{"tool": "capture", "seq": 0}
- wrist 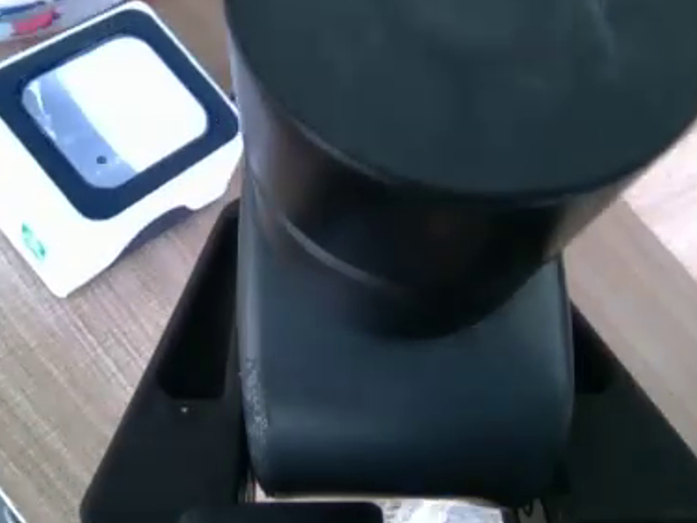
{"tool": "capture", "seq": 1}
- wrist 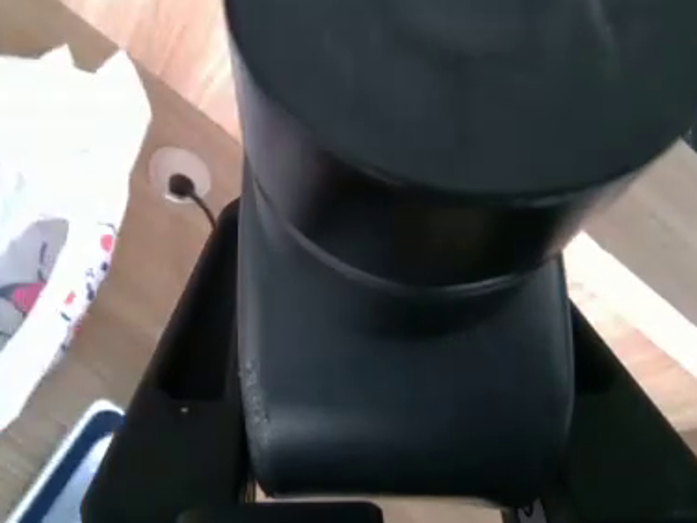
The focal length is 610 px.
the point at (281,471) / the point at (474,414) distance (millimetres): 24
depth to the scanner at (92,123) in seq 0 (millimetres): 256
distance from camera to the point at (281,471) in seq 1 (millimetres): 72
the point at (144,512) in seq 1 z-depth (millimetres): 69
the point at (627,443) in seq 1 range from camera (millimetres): 81
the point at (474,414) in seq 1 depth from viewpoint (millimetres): 71
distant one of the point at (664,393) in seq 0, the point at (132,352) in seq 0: point at (664,393) in seq 0
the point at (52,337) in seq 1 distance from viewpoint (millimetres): 330
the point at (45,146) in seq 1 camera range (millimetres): 364
